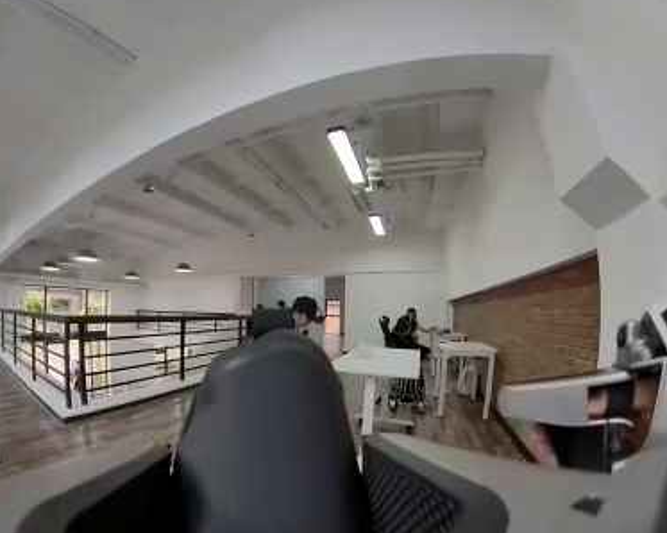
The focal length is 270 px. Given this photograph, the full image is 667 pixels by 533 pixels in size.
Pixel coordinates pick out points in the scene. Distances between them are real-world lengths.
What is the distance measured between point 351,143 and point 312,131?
63.9 cm

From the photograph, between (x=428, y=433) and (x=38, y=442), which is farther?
(x=428, y=433)

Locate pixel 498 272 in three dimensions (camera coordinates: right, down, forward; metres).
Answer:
(1.526, 0.019, 2.492)

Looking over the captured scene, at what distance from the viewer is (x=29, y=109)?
1416 millimetres

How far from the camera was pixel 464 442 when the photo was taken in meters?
1.877

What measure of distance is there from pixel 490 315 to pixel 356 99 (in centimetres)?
277.2

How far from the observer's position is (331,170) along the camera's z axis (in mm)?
3744

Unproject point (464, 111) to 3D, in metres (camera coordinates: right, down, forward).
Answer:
(1.274, -1.448, 2.463)

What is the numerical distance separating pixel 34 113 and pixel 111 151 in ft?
4.842

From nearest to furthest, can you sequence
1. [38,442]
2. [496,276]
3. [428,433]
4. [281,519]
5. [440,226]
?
[281,519]
[38,442]
[428,433]
[496,276]
[440,226]

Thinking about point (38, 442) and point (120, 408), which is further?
point (120, 408)

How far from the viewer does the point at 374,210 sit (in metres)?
3.974

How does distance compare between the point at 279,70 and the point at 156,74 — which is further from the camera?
the point at 156,74

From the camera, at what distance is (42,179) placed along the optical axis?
73.61 inches

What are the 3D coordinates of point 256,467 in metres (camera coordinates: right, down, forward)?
(-0.019, 0.058, 0.062)

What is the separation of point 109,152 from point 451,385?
4516mm

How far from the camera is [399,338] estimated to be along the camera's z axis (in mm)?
3937

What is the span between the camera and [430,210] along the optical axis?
14.955 ft

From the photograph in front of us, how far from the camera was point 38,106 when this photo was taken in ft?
4.739

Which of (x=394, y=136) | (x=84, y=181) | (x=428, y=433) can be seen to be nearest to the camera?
(x=84, y=181)

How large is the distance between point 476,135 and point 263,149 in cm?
234.7

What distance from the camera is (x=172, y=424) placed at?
1.640 metres

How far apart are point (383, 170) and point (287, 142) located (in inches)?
44.68
